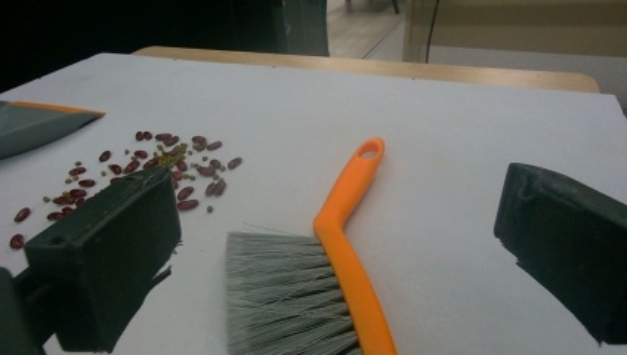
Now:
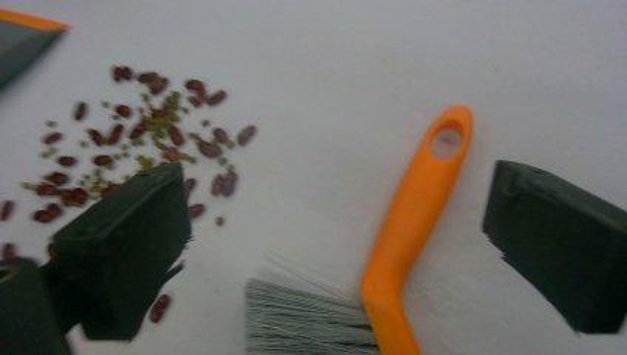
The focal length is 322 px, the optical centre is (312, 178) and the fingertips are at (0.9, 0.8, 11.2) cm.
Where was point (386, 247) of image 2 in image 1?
[332, 201]
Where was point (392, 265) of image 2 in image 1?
[336, 211]
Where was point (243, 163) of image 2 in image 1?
[231, 177]
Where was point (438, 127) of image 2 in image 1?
[364, 147]
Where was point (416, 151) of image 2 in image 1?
[350, 159]
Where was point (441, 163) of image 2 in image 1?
[364, 158]
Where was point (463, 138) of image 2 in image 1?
[379, 149]
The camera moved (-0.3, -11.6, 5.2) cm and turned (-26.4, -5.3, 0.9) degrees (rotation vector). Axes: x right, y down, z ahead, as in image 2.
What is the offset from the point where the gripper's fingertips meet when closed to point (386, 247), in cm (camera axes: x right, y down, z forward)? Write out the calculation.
Match in image 1: (332, 201)
Lens distortion: small
Corrected for the turn = (332, 201) rotated by (26.4, 5.3, -0.9) degrees = (365, 45)
Shift in y = 45 − 247 = -202 px
Pixels from centre = 45 − 178 = -133 px
Depth = (focal length × move down − pixels from centre × move ahead) ÷ shift = (322 × (-11.6) − (-133) × 5.2) ÷ (-202) = (-3735.2 − (-691.6)) ÷ (-202) = -3043.6 ÷ (-202) = 15.1 cm
Right of the camera = (x − centre x) × depth ÷ focal length = (386 − 312) × 15.1 ÷ 322 = 3.5 cm
Down from the camera = (y − centre y) × depth ÷ focal length = (247 − 178) × 15.1 ÷ 322 = 3.2 cm
From the fingertips = (right, down, depth) − fingertips = (3.5, 3.2, 15.1) − (0.9, 0.8, 11.2) = (2.6, 2.4, 3.9) cm
Would closing now pinch that exact spot? no
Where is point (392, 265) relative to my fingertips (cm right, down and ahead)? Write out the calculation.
Match in image 1: (336, 211)
Lens distortion: small
Corrected for the turn = (336, 211) rotated by (26.4, 5.3, -0.9) degrees = (369, 56)
Shift in y = 56 − 265 = -209 px
Pixels from centre = 56 − 178 = -122 px
Depth = (focal length × move down − pixels from centre × move ahead) ÷ shift = (322 × (-11.6) − (-122) × 5.2) ÷ (-209) = (-3735.2 − (-634.4)) ÷ (-209) = -3100.8 ÷ (-209) = 14.8 cm
Right of the camera = (x − centre x) × depth ÷ focal length = (392 − 312) × 14.8 ÷ 322 = 3.7 cm
Down from the camera = (y − centre y) × depth ÷ focal length = (265 − 178) × 14.8 ÷ 322 = 4.0 cm
From the fingertips = (right, down, depth) − fingertips = (3.7, 4.0, 14.8) − (0.9, 0.8, 11.2) = (2.8, 3.2, 3.6) cm
Would closing now pinch that exact spot? no
